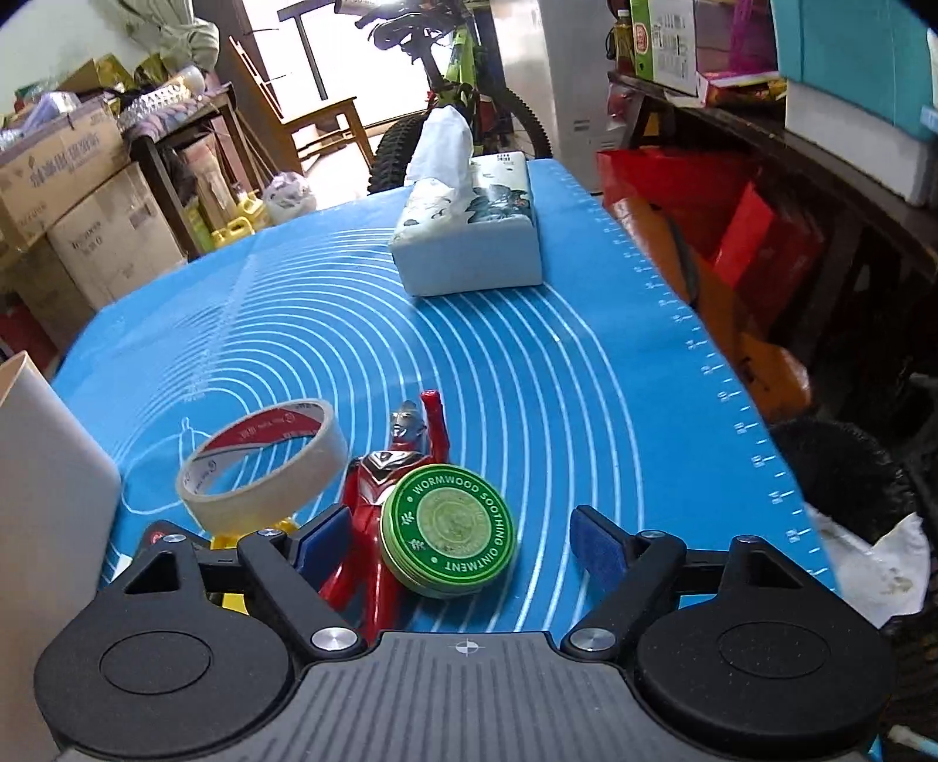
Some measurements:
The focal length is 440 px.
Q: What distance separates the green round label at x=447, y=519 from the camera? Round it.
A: around 15 cm
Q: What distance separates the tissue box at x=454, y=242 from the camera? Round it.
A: around 25 cm
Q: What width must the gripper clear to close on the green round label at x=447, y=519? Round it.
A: around 5 cm
